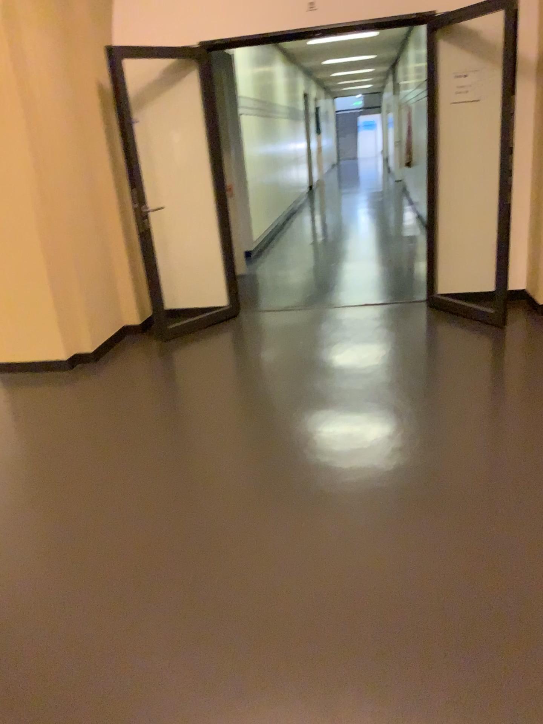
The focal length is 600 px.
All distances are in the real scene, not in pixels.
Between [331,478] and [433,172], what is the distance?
3047mm

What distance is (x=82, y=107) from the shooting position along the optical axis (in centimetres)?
445

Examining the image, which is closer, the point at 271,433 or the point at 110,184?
the point at 271,433

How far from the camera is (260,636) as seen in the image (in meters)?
1.91

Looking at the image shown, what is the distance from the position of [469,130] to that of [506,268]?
115 cm

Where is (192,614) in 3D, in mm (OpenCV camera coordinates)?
(-263, 877, 2041)

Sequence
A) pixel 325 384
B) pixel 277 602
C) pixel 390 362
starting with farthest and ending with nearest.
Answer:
1. pixel 390 362
2. pixel 325 384
3. pixel 277 602

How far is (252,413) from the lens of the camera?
3498 millimetres

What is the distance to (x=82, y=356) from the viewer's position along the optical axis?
183 inches

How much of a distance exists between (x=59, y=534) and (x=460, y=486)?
1.72 metres

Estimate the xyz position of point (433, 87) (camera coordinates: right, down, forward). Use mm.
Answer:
(1237, -2029, 4605)

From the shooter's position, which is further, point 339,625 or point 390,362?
point 390,362

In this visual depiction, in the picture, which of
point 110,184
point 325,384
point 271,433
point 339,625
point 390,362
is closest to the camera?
point 339,625

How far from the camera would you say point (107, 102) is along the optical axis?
4.68m

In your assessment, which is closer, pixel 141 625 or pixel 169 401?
pixel 141 625

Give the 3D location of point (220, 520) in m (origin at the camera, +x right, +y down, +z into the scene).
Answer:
(-0.21, 0.70, 2.54)

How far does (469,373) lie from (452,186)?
179cm

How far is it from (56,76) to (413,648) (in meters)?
4.13

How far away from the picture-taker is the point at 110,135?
4.69 m

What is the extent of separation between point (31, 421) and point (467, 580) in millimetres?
2707

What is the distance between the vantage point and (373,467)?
9.23 feet

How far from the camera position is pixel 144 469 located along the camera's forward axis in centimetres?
300

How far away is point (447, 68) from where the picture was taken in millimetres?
4551
